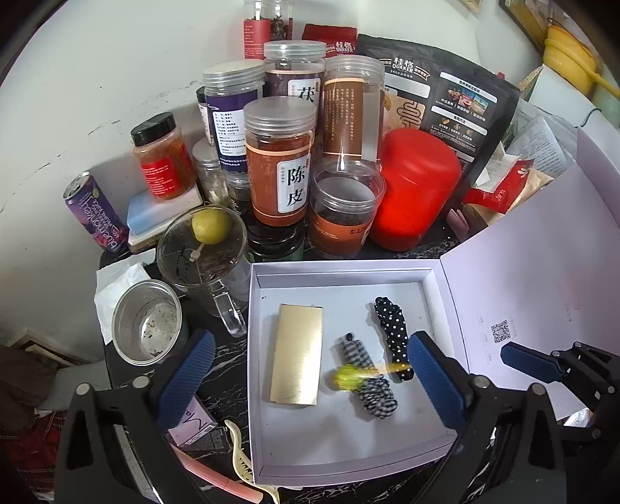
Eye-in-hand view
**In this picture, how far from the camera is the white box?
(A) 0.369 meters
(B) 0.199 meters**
(B)

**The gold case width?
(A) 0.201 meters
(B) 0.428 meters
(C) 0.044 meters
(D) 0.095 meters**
(C)

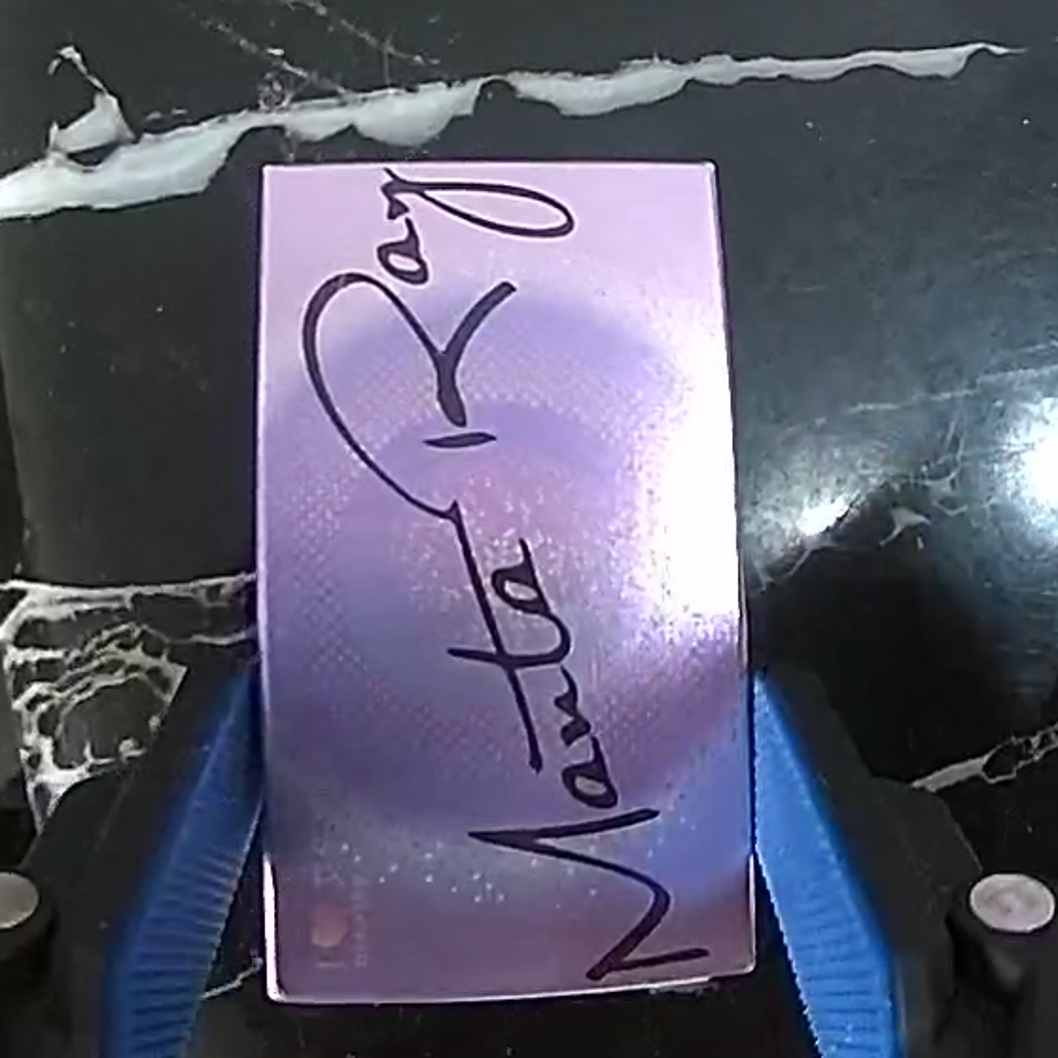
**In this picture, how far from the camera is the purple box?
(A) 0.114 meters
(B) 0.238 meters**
(A)

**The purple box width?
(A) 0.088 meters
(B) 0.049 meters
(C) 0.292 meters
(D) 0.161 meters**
(B)

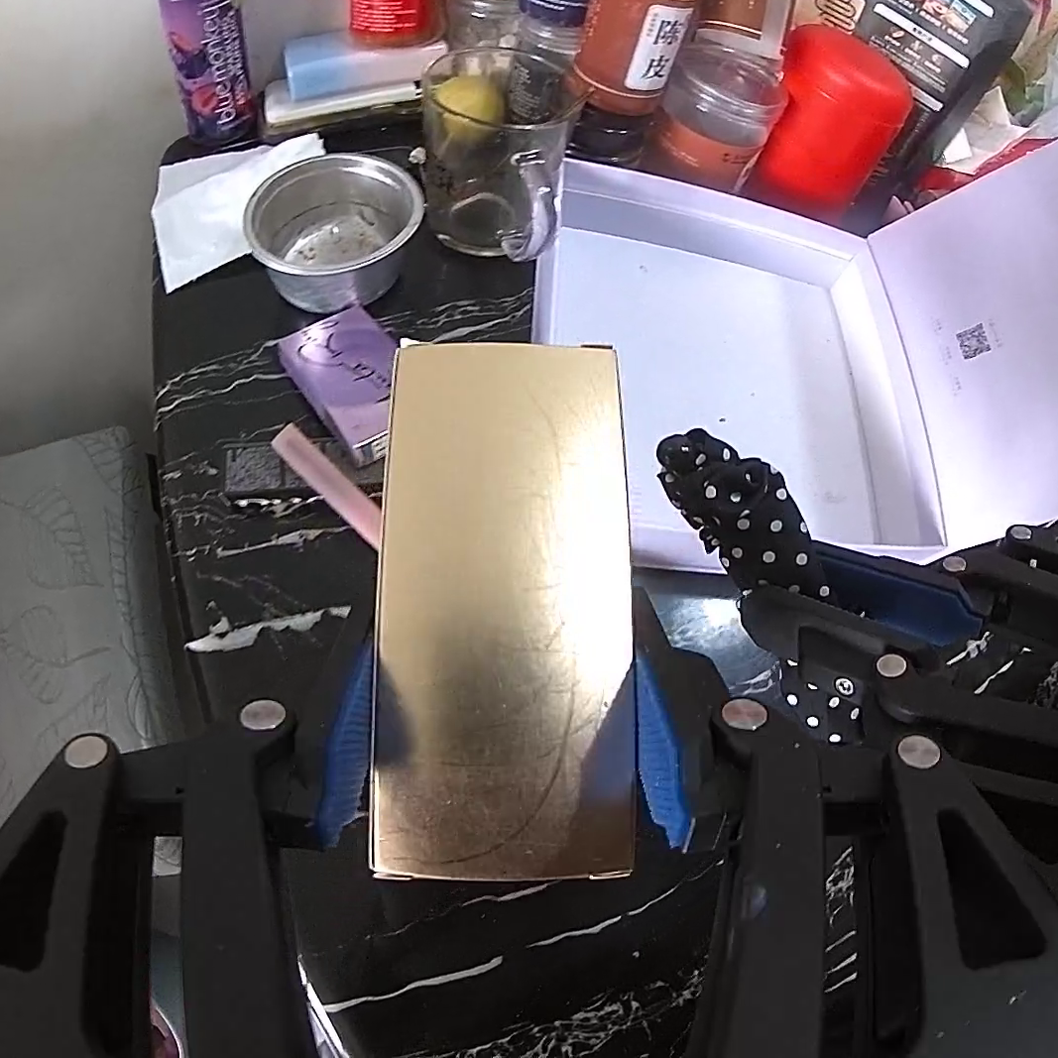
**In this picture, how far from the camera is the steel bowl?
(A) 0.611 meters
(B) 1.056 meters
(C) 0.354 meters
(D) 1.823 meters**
(C)

